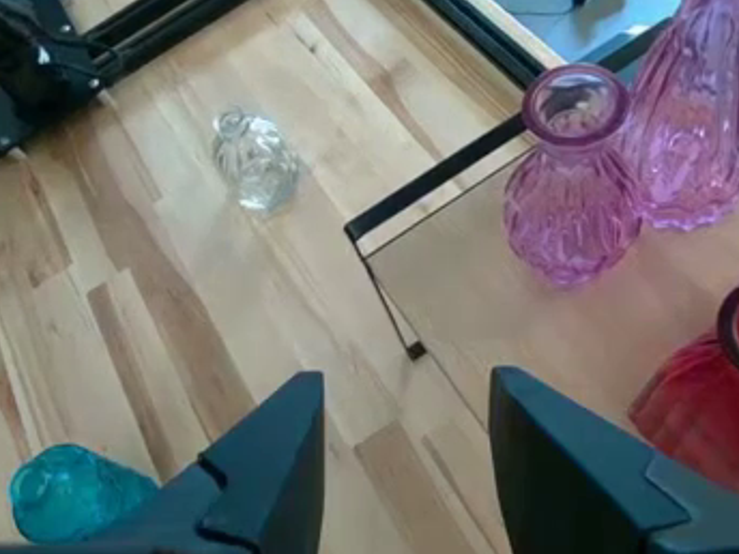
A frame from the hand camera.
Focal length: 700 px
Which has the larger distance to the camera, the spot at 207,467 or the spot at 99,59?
the spot at 99,59
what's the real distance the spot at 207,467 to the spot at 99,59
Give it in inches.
about 29.2 in
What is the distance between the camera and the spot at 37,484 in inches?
about 16.3 in
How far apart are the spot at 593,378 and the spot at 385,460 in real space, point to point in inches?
about 7.6 in
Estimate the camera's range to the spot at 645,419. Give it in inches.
about 11.6 in
